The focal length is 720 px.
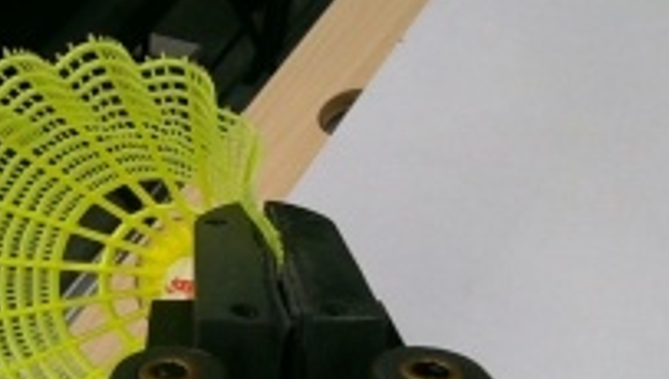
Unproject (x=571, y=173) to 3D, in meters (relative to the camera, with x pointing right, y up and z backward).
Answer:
(0.133, 0.008, -0.443)

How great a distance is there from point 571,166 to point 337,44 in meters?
0.23

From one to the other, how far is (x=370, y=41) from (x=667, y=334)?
0.32 metres

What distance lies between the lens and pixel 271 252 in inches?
4.45

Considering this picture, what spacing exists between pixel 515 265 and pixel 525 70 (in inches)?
6.00

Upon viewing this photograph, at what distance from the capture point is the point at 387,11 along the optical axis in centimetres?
61.3

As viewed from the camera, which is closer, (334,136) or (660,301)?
(660,301)

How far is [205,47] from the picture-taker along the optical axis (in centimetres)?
167.6

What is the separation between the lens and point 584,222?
0.42 meters

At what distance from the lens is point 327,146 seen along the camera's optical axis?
49.6 cm

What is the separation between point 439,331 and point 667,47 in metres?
0.24

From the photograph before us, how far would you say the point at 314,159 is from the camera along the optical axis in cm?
49.1

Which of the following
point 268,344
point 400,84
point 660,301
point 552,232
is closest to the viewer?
point 268,344

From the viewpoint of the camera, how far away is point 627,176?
0.43 metres

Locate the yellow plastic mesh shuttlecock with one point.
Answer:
[44, 255]

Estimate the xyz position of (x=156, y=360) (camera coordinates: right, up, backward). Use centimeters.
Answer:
(-1.9, -1.8, -7.4)

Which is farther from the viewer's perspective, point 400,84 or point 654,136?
point 400,84

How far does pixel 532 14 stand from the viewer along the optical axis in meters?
0.54
